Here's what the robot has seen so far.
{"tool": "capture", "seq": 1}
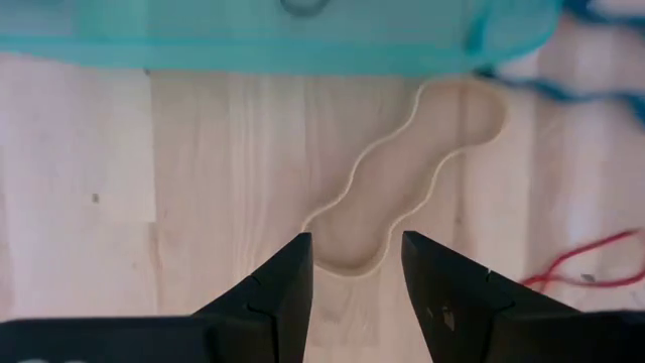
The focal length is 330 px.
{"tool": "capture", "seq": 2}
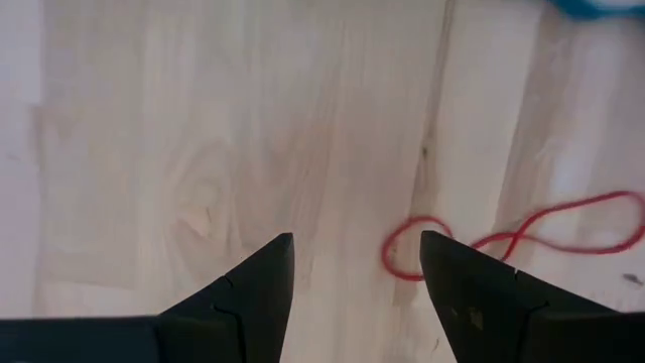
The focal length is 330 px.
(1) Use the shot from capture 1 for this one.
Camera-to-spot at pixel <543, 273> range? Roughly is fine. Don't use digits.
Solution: eight inches
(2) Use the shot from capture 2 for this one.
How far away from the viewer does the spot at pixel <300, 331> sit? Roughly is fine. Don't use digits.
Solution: seven inches
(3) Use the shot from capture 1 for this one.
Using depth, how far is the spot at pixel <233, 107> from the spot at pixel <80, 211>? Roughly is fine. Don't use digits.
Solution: five inches
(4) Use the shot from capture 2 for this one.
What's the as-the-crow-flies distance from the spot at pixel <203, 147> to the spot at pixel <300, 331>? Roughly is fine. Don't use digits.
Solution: four inches
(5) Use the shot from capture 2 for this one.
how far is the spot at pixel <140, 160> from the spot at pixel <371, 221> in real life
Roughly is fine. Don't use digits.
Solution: five inches
